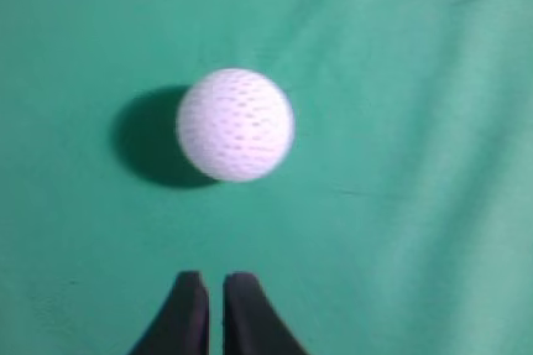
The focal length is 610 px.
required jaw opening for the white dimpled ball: 4.1cm.
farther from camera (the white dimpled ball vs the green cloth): The green cloth.
